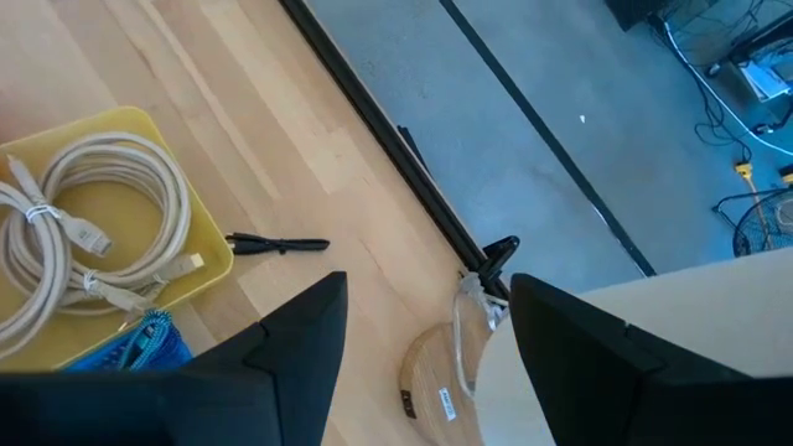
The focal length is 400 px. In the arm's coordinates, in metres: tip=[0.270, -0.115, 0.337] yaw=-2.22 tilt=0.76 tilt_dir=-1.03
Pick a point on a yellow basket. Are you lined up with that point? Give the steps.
Yellow basket: at (100, 202)
Where the gripper would land, going straight down: (292, 341)
Error right in the image ≈ -0.200 m
Error up in the image ≈ 0.128 m
Image right, in the arm's axes = (cos(yaw), sin(yaw)) = (cos(-2.22), sin(-2.22)) = (-0.605, -0.797)
Image up, in the arm's axes = (-sin(yaw), cos(yaw)) = (0.797, -0.605)
Move = error right * image right + error up * image up = -0.200 * (-0.605, -0.797) + 0.128 * (0.797, -0.605) = (0.223, 0.082) m
Goal = tip + move = (0.270, -0.115) + (0.223, 0.082) = (0.493, -0.033) m
Length of the move = sqrt(0.223^2 + 0.082^2) = 0.238 m
Lined up (within 0.02 m)? 0.238 >= 0.02, so no
